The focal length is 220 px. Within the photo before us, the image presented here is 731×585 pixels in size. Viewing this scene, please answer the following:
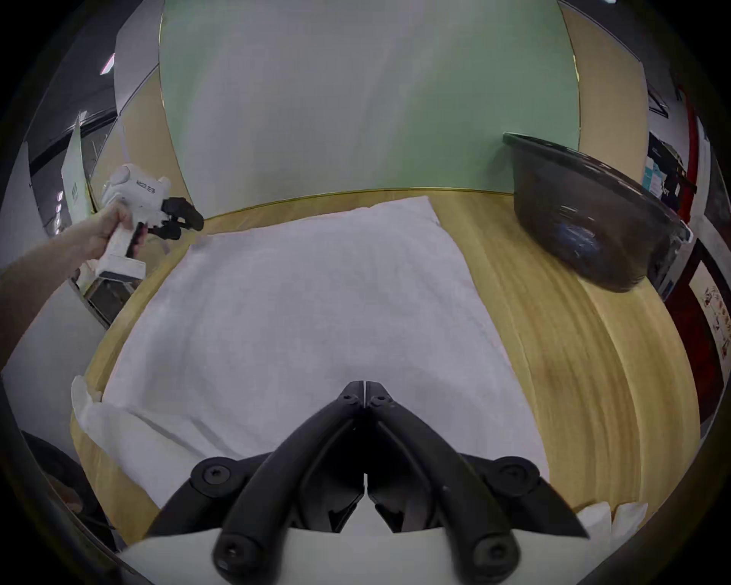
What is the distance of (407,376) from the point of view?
0.158m

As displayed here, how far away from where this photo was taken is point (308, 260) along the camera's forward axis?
0.920ft

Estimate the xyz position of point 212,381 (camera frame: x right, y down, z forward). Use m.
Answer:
(-0.153, 0.089, 0.169)

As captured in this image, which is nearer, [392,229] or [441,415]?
[441,415]

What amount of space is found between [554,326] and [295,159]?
0.580 meters

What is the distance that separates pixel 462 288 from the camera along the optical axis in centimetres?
20.6

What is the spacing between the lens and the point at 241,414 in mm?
146

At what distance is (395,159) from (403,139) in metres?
0.048

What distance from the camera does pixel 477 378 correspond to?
0.471ft

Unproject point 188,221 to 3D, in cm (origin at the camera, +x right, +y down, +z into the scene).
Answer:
(-36.4, -14.6, 33.0)

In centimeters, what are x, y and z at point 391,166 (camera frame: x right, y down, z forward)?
(5.7, -28.1, 42.6)

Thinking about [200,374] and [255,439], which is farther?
[200,374]

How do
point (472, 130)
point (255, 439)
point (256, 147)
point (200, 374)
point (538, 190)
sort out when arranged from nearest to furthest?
point (255, 439)
point (200, 374)
point (538, 190)
point (472, 130)
point (256, 147)

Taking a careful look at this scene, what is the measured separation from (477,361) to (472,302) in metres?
0.061

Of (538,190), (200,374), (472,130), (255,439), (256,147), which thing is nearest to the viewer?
(255,439)

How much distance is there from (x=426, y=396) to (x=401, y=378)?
2.4cm

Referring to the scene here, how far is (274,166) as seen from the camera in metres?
0.457

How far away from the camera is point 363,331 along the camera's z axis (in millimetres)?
193

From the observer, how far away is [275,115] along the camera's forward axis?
1.192 ft

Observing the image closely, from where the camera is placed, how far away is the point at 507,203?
1.227ft

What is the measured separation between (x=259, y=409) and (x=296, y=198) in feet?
1.669

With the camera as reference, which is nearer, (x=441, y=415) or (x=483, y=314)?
(x=441, y=415)

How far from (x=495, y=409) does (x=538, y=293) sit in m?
0.159
